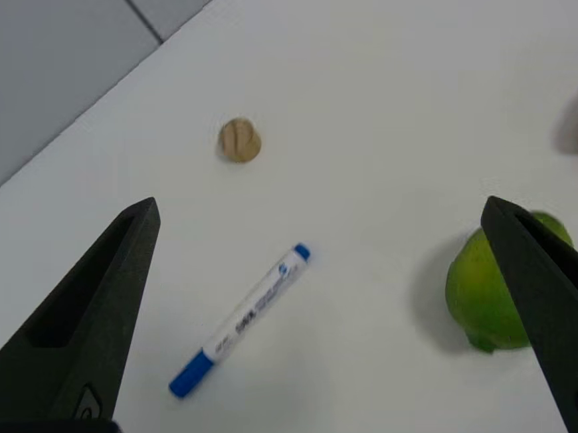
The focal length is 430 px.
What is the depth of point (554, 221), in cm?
22.2
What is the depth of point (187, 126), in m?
0.403
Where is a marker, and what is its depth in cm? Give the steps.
Position in the image: (240, 318)
Opposite edges: (174, 396), (307, 247)
Span in pixels = sqrt((307 - 174)^2 + (396 - 247)^2) = 200 px
Physical span: about 14.5 cm
Depth = focal length * physical span / span in pixels = 430 * 14.5 / 200 = 31.2 cm
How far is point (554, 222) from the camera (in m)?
0.221
